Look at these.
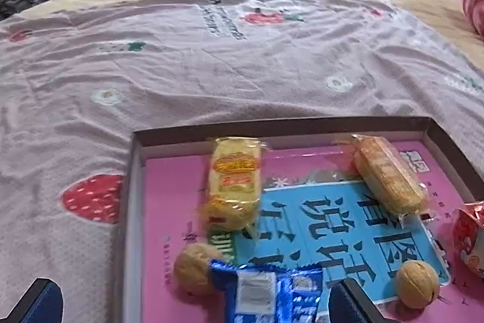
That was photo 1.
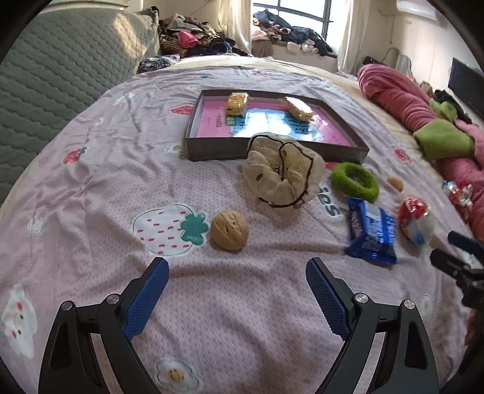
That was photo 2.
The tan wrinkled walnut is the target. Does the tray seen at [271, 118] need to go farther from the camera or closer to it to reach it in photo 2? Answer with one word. closer
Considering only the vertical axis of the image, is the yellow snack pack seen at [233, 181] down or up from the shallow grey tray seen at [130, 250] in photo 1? up
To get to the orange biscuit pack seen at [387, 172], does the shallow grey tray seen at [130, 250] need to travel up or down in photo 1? up
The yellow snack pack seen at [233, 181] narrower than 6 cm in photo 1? yes
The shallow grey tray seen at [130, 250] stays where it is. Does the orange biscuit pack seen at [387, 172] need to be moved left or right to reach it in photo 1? left
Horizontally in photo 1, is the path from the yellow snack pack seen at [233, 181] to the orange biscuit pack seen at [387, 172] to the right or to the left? right
